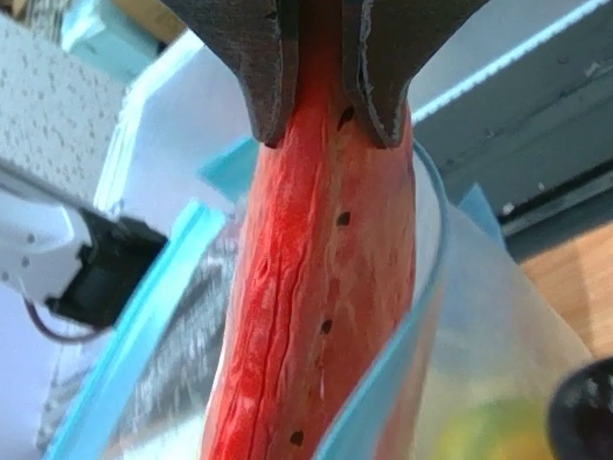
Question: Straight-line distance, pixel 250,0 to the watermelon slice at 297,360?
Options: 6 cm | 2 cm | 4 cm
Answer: 6 cm

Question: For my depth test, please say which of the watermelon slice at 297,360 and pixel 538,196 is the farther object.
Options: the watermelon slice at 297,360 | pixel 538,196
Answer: pixel 538,196

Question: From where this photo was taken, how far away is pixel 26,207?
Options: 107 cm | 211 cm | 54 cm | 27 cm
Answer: 54 cm

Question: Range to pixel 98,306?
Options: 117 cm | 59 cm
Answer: 59 cm

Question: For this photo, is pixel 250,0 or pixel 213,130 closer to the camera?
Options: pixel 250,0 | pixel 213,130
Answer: pixel 250,0

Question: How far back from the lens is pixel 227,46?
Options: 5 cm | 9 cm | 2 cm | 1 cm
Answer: 9 cm

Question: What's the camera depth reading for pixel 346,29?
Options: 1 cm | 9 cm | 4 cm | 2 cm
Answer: 9 cm

